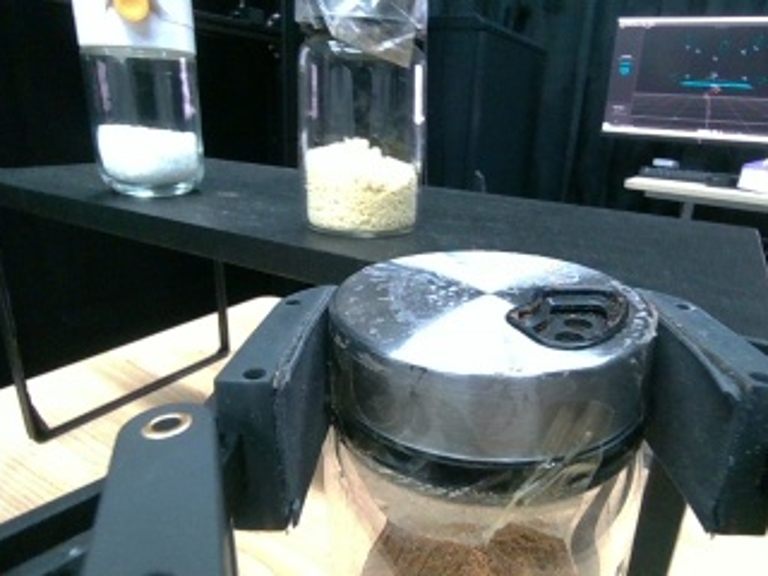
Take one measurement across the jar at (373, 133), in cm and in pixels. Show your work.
Real span ≈ 5.5 cm
Endpoints: (301, 133), (423, 133)
Span in the image = 423 - 301 = 122 px
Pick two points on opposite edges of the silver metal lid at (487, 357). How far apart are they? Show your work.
Real span ≈ 4.3 cm
Endpoints: (334, 357), (649, 357)
Span in the image = 649 - 334 = 315 px
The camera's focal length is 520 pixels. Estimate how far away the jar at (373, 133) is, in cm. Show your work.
Distance = focal length * real span / span in the image = 520 * 5.5 / 122 = 23.4 cm
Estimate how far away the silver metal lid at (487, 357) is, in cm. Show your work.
Distance = focal length * real span / span in the image = 520 * 4.3 / 315 = 7.1 cm
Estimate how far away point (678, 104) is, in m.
1.614
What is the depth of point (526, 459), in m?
0.063
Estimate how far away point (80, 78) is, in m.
1.066
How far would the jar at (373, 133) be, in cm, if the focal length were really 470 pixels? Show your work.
Distance = focal length * real span / span in the image = 470 * 5.5 / 122 = 21.2 cm
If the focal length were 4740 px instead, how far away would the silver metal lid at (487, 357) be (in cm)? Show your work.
Distance = focal length * real span / span in the image = 4740 * 4.3 / 315 = 64.7 cm
